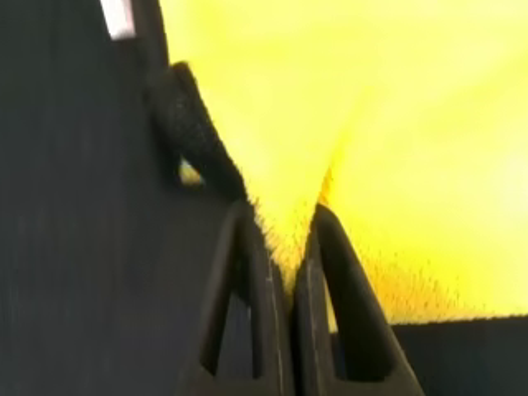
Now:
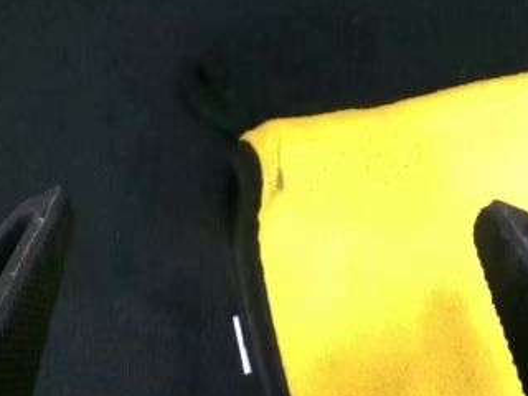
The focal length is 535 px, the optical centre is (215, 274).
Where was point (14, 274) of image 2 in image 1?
on the gripper
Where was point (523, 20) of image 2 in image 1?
out of view
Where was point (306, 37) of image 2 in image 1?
out of view
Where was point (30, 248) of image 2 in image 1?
on the gripper
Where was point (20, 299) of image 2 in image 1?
on the gripper
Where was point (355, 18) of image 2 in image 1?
out of view
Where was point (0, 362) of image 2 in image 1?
on the gripper
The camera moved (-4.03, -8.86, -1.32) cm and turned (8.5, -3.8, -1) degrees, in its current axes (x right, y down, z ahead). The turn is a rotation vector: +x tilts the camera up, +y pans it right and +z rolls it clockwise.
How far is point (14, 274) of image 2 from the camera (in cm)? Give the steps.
In image 1: it moves with the camera, so can't triangulate
Estimated depth ≈ 9.7 cm
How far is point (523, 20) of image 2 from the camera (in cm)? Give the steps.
In image 1: out of view, so can't triangulate
Estimated depth ≈ 22.4 cm
